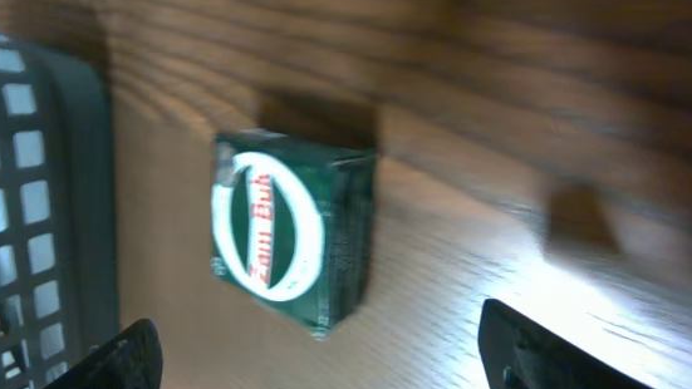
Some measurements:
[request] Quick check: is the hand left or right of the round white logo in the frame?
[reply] right
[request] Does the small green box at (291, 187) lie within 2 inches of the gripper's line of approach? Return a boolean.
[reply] true
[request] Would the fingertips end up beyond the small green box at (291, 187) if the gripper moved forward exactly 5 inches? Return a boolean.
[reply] true
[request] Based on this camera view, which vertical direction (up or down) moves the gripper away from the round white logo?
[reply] down
